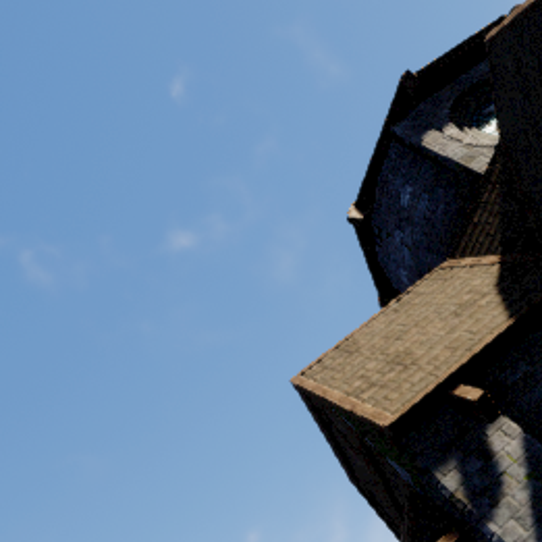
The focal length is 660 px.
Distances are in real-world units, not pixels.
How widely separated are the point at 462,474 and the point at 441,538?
624mm

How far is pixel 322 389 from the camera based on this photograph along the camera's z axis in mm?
8411

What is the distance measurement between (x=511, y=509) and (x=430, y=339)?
8.52 feet

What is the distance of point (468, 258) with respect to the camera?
9.65 meters

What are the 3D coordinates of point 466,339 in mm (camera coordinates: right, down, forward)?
(2180, 747, 6962)

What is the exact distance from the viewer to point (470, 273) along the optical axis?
9107 millimetres

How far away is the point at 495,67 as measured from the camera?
8.87 m

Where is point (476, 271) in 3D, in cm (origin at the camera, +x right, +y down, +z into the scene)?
(294, 0, 900)

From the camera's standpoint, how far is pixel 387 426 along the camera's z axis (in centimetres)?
609

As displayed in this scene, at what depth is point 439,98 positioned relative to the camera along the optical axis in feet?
41.3

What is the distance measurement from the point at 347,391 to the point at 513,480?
2662 millimetres

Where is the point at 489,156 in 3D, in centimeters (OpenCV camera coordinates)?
(362, -183, 1063)

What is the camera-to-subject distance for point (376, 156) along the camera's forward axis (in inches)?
488

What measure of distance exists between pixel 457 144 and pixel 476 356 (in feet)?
19.0

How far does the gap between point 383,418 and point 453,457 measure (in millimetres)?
795

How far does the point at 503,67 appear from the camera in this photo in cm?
799

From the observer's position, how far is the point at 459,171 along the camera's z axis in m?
10.9

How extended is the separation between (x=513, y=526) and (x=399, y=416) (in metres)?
1.47
